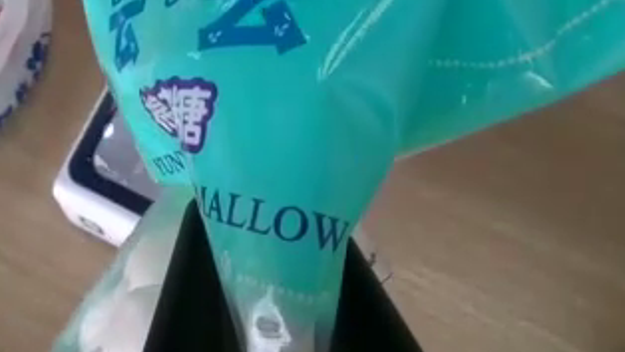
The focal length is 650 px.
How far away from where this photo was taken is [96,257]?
1.365 feet

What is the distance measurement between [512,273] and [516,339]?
0.135ft

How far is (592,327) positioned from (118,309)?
36.3 centimetres

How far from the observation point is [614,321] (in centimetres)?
42.0

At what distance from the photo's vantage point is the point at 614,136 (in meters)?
0.47

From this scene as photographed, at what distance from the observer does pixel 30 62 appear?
1.437 feet

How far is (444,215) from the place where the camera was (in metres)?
0.44

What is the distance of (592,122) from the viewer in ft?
1.54

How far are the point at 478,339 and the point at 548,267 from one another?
6.4cm

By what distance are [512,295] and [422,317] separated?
56 mm

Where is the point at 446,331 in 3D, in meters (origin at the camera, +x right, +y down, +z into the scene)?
(0.081, 0.096, 0.412)

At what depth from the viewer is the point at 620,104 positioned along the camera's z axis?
0.48 m

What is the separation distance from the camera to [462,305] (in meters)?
0.42

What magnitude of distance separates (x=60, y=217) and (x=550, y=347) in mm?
322

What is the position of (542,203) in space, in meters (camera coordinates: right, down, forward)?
(0.144, 0.019, 0.446)

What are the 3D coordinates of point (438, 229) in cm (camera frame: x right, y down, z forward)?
(7.9, 3.6, 43.7)

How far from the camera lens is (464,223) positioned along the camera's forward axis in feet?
1.44
